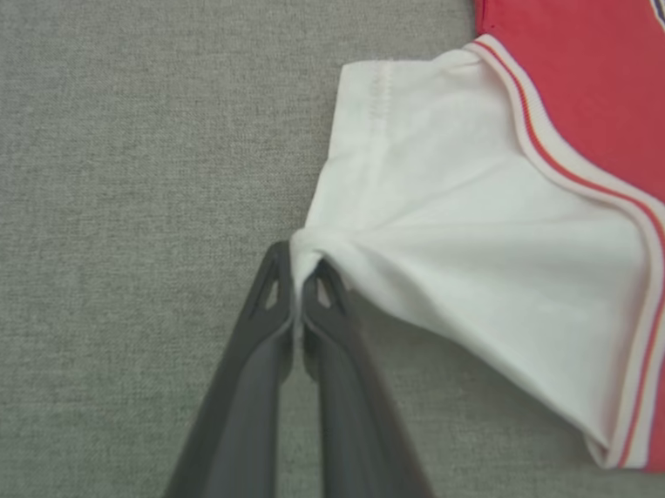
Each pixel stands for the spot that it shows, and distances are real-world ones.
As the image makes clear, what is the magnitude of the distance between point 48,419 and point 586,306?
16.4 cm

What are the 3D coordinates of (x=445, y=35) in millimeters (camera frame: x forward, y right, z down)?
(181, 48, -91)

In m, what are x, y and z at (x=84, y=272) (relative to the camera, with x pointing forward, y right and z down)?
(0.129, -0.080, 0.008)

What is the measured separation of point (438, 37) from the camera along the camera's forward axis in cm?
18.0

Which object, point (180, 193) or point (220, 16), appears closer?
point (180, 193)

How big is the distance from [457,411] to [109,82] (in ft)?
0.56

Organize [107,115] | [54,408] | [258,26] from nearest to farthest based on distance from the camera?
1. [54,408]
2. [107,115]
3. [258,26]

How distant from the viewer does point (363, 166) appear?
0.14 m

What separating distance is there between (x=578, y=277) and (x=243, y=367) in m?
0.11

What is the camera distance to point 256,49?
6.55 inches

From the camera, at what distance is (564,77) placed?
175 mm

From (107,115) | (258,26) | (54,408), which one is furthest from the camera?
(258,26)

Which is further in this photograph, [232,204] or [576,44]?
[576,44]

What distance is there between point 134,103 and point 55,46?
49 millimetres

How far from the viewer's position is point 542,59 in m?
0.18

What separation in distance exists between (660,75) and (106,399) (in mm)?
242

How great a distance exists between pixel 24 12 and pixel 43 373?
15.6 centimetres

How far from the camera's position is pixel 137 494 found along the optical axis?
0.384ft

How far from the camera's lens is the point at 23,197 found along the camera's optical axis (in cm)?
13.3

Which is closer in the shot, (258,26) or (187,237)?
(187,237)

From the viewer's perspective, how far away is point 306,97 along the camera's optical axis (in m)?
0.16

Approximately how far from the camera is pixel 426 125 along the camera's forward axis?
0.504 feet

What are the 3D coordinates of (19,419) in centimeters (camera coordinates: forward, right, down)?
(11.6, -9.2, 5.1)
